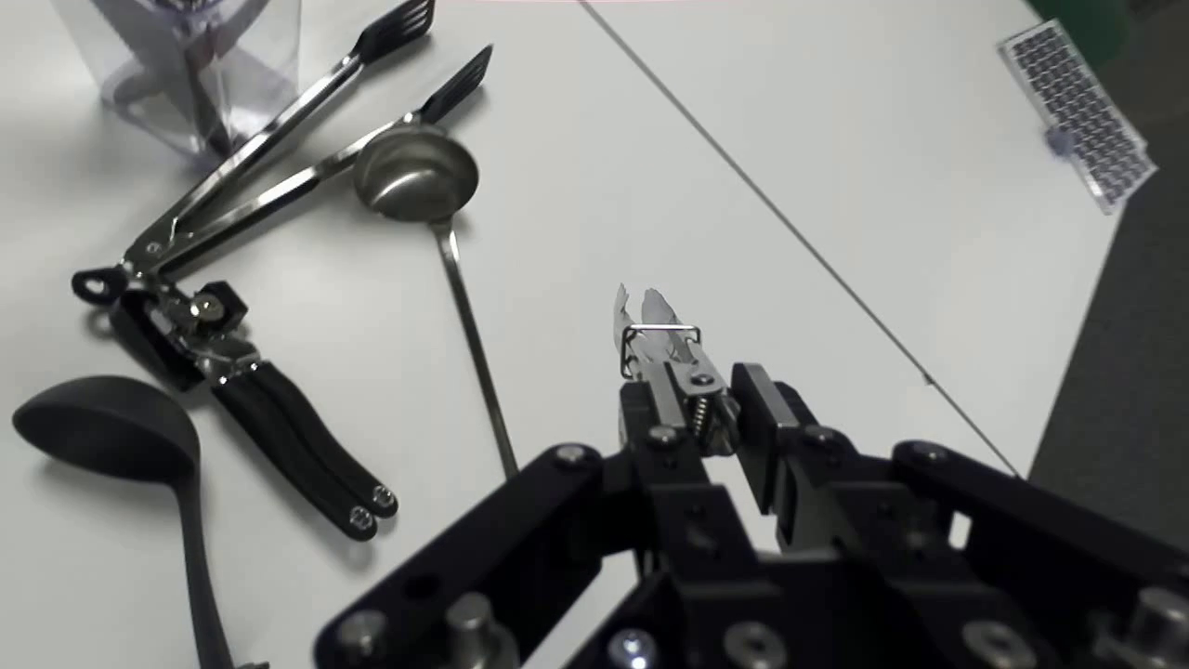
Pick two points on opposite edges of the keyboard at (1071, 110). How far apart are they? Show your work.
Real size ≈ 29.7 cm
Opposite edges: (1016, 33), (1132, 194)
Size in pixels = √((1132 − 1016)² + (194 − 33)²) = 198 px
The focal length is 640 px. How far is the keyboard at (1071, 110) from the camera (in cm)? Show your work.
Distance = focal length × real size / size in pixels = 640 × 29.7 / 198 = 96.0 cm
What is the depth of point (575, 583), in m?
0.117
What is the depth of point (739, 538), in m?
0.092
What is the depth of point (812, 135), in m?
0.711
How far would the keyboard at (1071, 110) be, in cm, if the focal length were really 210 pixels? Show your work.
Distance = focal length × real size / size in pixels = 210 × 29.7 / 198 = 31.5 cm
